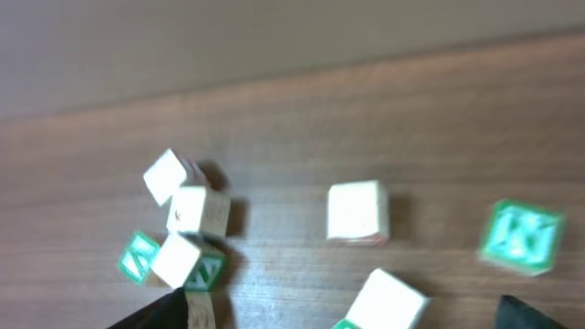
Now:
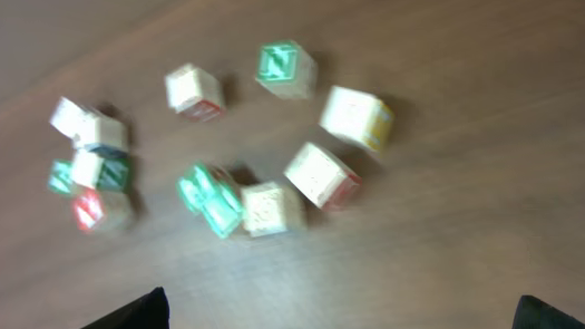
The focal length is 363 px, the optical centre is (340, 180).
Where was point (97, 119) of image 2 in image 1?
[205, 197]
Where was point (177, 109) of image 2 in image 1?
[332, 233]
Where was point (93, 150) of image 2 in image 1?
[189, 236]
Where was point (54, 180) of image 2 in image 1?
[128, 258]
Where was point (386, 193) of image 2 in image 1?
out of view
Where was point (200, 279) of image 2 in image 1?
out of view
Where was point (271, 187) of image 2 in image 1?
out of view
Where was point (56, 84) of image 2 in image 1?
[150, 113]
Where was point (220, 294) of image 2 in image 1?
out of view
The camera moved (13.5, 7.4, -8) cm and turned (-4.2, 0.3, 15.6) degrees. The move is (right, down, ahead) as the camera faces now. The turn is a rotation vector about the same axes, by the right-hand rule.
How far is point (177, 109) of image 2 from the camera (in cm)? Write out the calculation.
Match in image 1: (332, 233)
Lens distortion: small
Corrected for the turn = (332, 233) rotated by (4.2, -0.3, -15.6) degrees = (341, 207)
Shift in x = 341 − 177 = 164 px
Pixels from centre = 341 − 340 = 1 px
Depth = (focal length × move right − pixels from centre × move ahead) ÷ shift = (363 × 13.5 − 1 × (-8)) ÷ 164 = (4900.5 − (-8)) ÷ 164 = 4908.5 ÷ 164 = 29.9 cm
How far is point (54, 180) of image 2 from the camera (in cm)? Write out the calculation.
Match in image 1: (128, 258)
Lens distortion: small
Corrected for the turn = (128, 258) rotated by (4.2, -0.3, -15.6) degrees = (154, 284)
Shift in y = 284 − 180 = 104 px
Pixels from centre = 284 − 180 = 104 px
Depth = (focal length × move down − pixels from centre × move ahead) ÷ shift = (363 × 7.4 − 104 × (-8)) ÷ 104 = (2686.2 − (-832)) ÷ 104 = 3518.2 ÷ 104 = 33.8 cm
